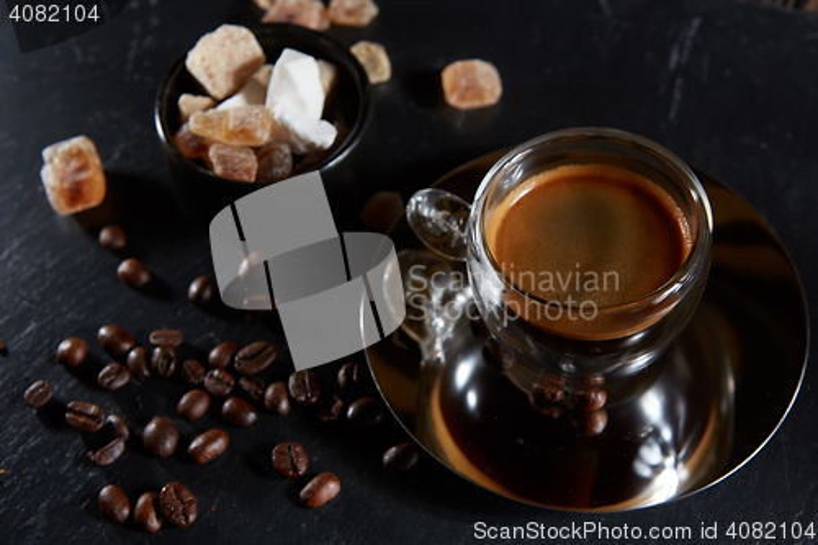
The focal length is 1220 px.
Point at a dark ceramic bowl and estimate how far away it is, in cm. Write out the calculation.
Position in the image: (344, 108)
Edges: (167, 161), (368, 87)
Apparent size = sqrt((368 - 167)^2 + (161 - 87)^2) = 214 px
True size: about 6.8 cm
Depth = focal length * true size / apparent size = 1220 * 6.8 / 214 = 38.8 cm
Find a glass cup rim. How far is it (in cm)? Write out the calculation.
Position in the image: (624, 138)
Edges: (478, 190), (712, 226)
Apparent size = sqrt((712 - 478)^2 + (226 - 190)^2) = 237 px
True size: about 6.4 cm
Depth = focal length * true size / apparent size = 1220 * 6.4 / 237 = 32.9 cm
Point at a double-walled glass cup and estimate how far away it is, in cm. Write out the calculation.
Position in the image: (578, 328)
Edges: (568, 403), (601, 131)
Apparent size = sqrt((601 - 568)^2 + (403 - 131)^2) = 274 px
True size: about 7.9 cm
Depth = focal length * true size / apparent size = 1220 * 7.9 / 274 = 35.2 cm
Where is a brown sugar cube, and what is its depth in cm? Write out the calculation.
Position in the image: (234, 125)
Edges: (190, 125), (272, 125)
Apparent size = 272 - 190 = 82 px
True size: about 2.5 cm
Depth = focal length * true size / apparent size = 1220 * 2.5 / 82 = 37.2 cm
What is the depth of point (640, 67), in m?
0.440
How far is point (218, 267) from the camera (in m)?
0.394
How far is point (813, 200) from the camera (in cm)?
40.4
